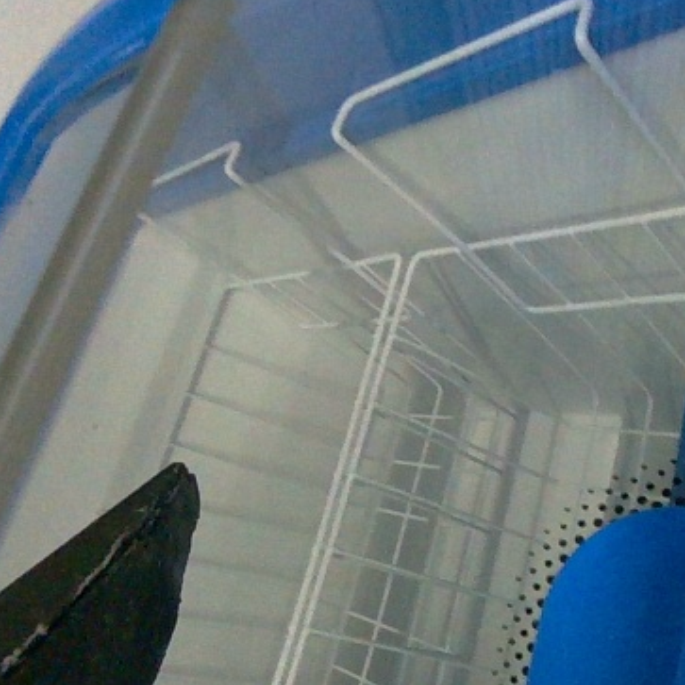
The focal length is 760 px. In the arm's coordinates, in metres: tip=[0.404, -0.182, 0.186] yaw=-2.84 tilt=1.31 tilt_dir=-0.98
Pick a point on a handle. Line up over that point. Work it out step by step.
Handle: at (674, 648)
Going straight down, the gripper lands at: (600, 546)
Gap right in the image ≈ 0.009 m
Gap up in the image ≈ -0.018 m
Image right, in the arm's axes = (cos(yaw), sin(yaw)) = (cos(-2.84), sin(-2.84)) = (-0.955, -0.297)
Image up, in the arm's axes = (-sin(yaw), cos(yaw)) = (0.297, -0.955)
Move = gap right × image right + gap up × image up = 0.009 × (-0.955, -0.297) + (-0.018) × (0.297, -0.955) = (-0.014, 0.015) m
Target = tip + move = (0.404, -0.182) + (-0.014, 0.015) = (0.390, -0.167) m
Length of the move = √((-0.014)² + 0.015²) = 0.021 m
Lined up to begin with (within 0.02 m)? 0.021 ≥ 0.02, so no
